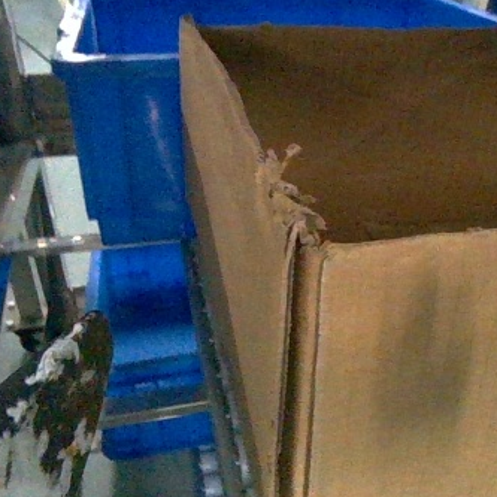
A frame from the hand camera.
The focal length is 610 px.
**Next target the box at [494, 344]: what gripper-frame move gets the fingertips there? In m, please.**
0.051m to the right; 0.074m down; 0.070m forward

